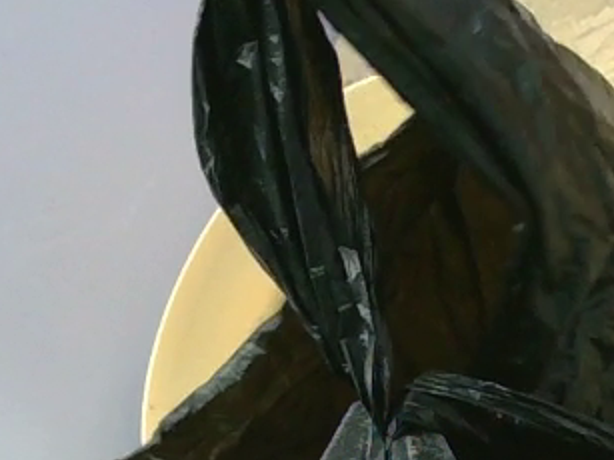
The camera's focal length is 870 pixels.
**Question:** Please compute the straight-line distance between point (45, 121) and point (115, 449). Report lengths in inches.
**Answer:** 13 inches.

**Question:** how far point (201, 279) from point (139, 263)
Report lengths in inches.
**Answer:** 17 inches.

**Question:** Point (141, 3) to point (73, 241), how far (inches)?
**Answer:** 10 inches.

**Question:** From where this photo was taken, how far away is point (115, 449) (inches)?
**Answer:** 34 inches.

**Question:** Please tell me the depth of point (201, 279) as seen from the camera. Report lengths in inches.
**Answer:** 18 inches.

